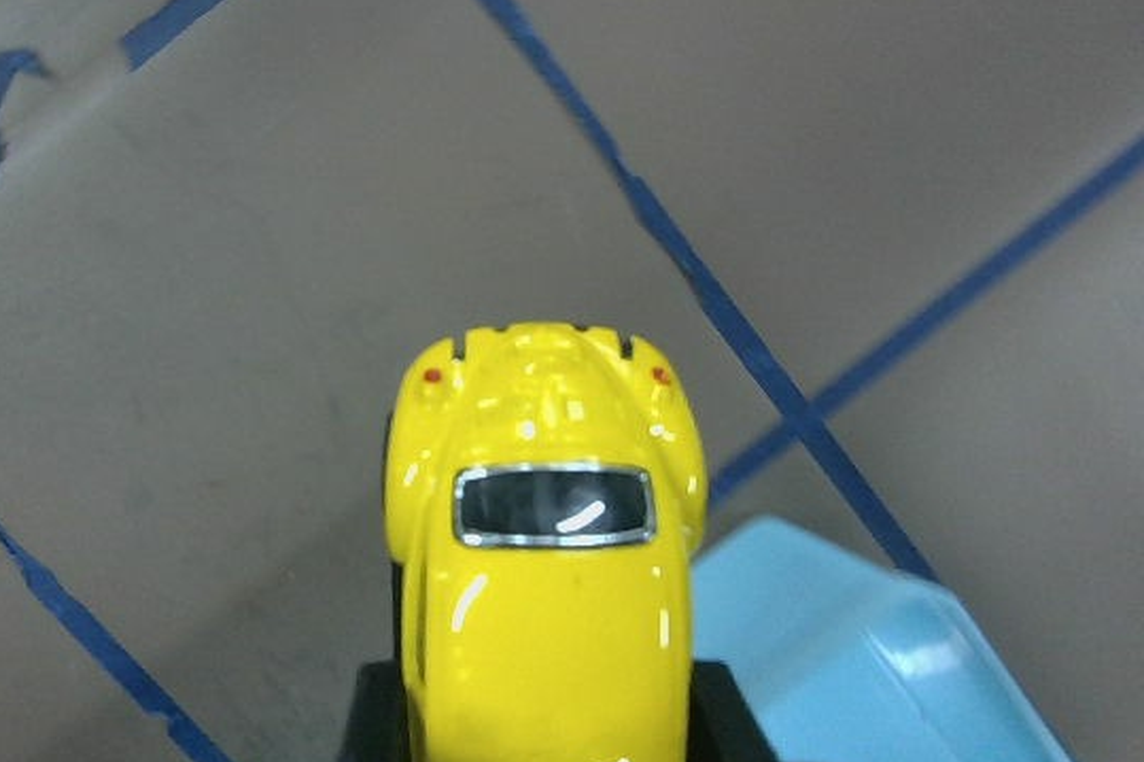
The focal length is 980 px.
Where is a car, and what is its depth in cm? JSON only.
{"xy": [542, 442], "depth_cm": 12.9}
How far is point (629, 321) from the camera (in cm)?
34.0
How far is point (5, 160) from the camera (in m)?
0.319
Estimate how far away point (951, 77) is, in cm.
34.1
